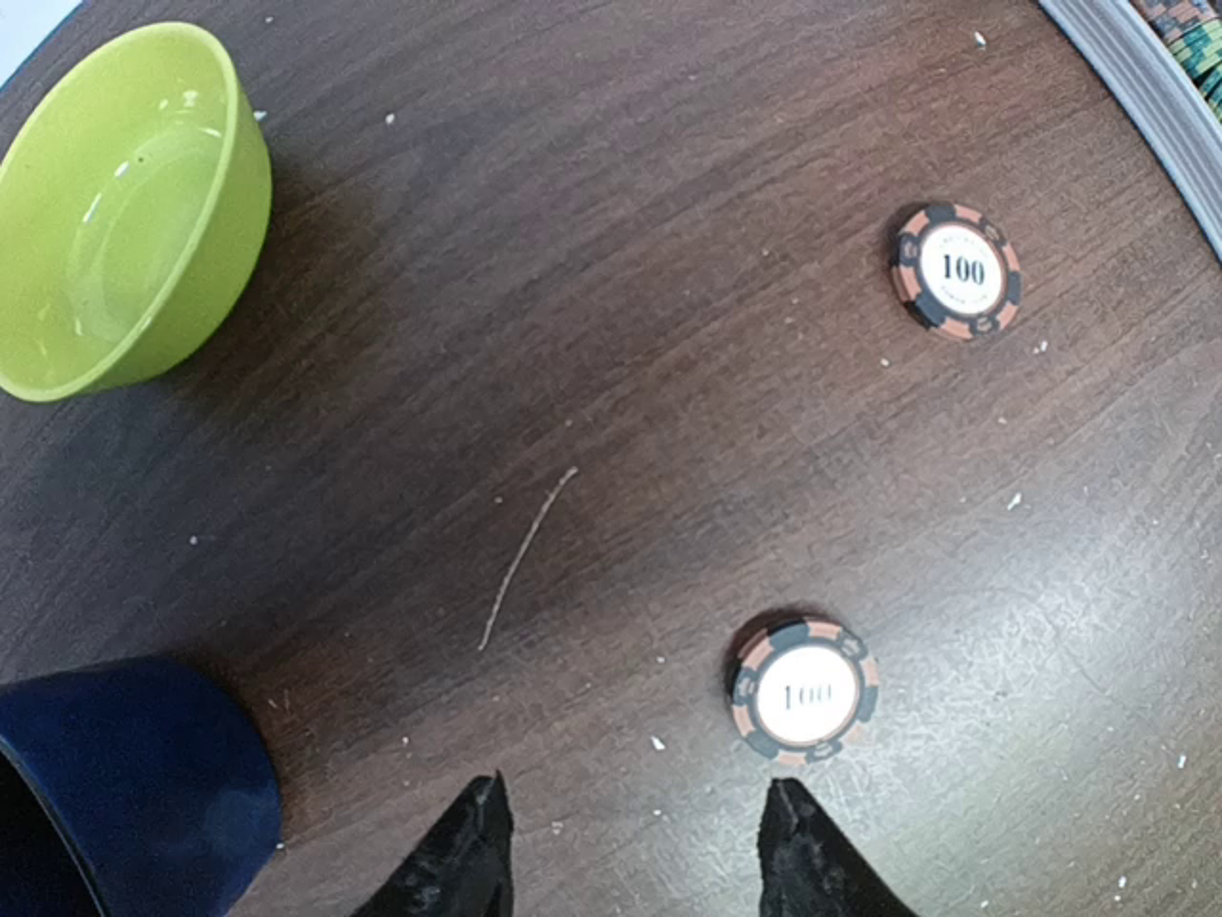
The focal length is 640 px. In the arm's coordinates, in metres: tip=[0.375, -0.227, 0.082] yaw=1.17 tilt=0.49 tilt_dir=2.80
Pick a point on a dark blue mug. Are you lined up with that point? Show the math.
Dark blue mug: at (138, 778)
Where the gripper would land: (643, 694)
Gap right in the image ≈ -0.116 m
Gap up in the image ≈ -0.016 m
Image right, in the arm's axes = (cos(yaw), sin(yaw)) = (cos(1.17), sin(1.17)) = (0.390, 0.921)
Image up, in the arm's axes = (-sin(yaw), cos(yaw)) = (-0.921, 0.390)
Move = gap right × image right + gap up × image up = -0.116 × (0.390, 0.921) + (-0.016) × (-0.921, 0.390) = (-0.031, -0.113) m
Target = tip + move = (0.375, -0.227) + (-0.031, -0.113) = (0.344, -0.340) m
Length of the move = √((-0.031)² + (-0.113)²) = 0.117 m
Lined up (within 0.02 m)? 0.117 ≥ 0.02, so no
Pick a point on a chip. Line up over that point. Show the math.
Chip: at (957, 272)
Where the gripper would land: (643, 694)
Gap right in the image ≈ 0.088 m
Gap up in the image ≈ 0.115 m
Image right, in the arm's axes = (cos(yaw), sin(yaw)) = (cos(1.17), sin(1.17)) = (0.390, 0.921)
Image up, in the arm's axes = (-sin(yaw), cos(yaw)) = (-0.921, 0.390)
Move = gap right × image right + gap up × image up = 0.088 × (0.390, 0.921) + 0.115 × (-0.921, 0.390) = (-0.072, 0.126) m
Target = tip + move = (0.375, -0.227) + (-0.072, 0.126) = (0.303, -0.101) m
Length of the move = √((-0.072)² + 0.126²) = 0.145 m
Lined up before moving (within 0.02 m)? 0.145 ≥ 0.02, so no
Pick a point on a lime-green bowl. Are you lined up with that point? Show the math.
Lime-green bowl: at (138, 170)
Where the gripper would land: (643, 694)
Gap right in the image ≈ -0.169 m
Gap up in the image ≈ 0.160 m
Image right, in the arm's axes = (cos(yaw), sin(yaw)) = (cos(1.17), sin(1.17)) = (0.390, 0.921)
Image up, in the arm's axes = (-sin(yaw), cos(yaw)) = (-0.921, 0.390)
Move = gap right × image right + gap up × image up = -0.169 × (0.390, 0.921) + 0.160 × (-0.921, 0.390) = (-0.213, -0.093) m
Target = tip + move = (0.375, -0.227) + (-0.213, -0.093) = (0.162, -0.320) m
Length of the move = √((-0.213)² + (-0.093)²) = 0.232 m
Lined up (within 0.02 m)? 0.232 ≥ 0.02, so no
